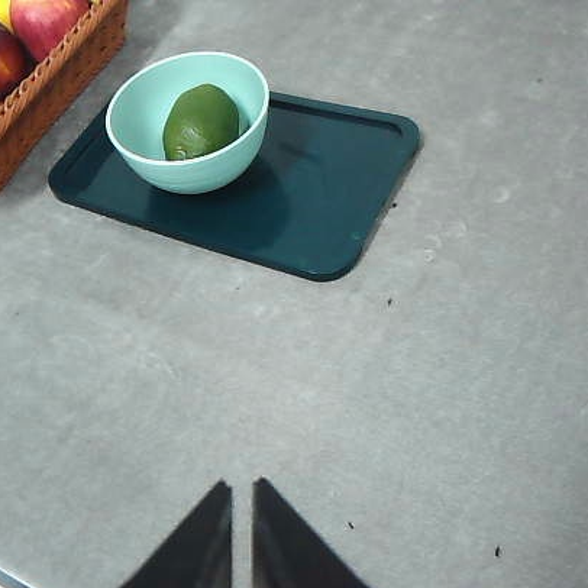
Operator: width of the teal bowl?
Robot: Approximately 4.4 in.
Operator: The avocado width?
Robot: Approximately 2.1 in.
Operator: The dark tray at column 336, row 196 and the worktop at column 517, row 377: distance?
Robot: Somewhere around 7.2 in.
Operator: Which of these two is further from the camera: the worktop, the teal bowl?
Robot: The teal bowl is farther.
